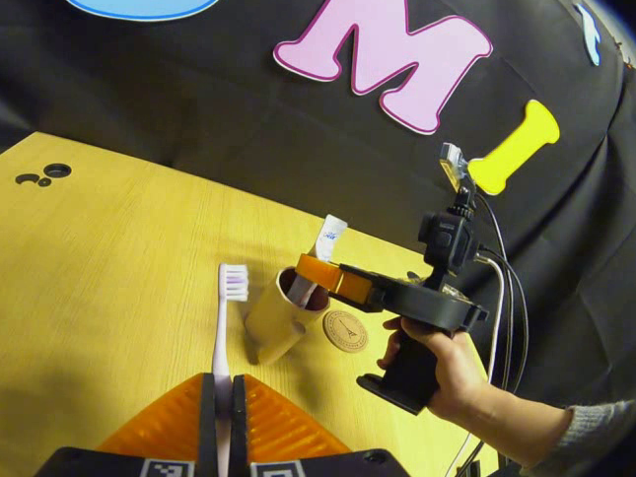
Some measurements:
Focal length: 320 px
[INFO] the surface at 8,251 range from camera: 25.6cm.
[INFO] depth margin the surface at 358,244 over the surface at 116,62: 38.3cm.
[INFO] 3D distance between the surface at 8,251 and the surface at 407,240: 86.7cm.
